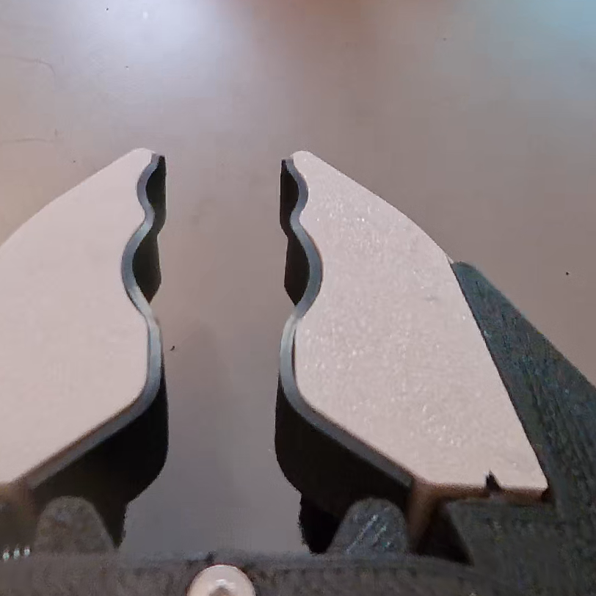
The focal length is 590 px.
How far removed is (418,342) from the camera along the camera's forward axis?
8.5cm

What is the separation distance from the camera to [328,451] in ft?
0.24

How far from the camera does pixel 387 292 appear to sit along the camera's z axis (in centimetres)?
9.2

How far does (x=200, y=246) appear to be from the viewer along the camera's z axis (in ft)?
0.62

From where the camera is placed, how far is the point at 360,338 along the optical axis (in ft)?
0.28

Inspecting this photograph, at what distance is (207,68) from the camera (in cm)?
22.0

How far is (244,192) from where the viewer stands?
0.658 ft

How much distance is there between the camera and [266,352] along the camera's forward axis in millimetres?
179

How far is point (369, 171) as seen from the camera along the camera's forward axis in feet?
0.70
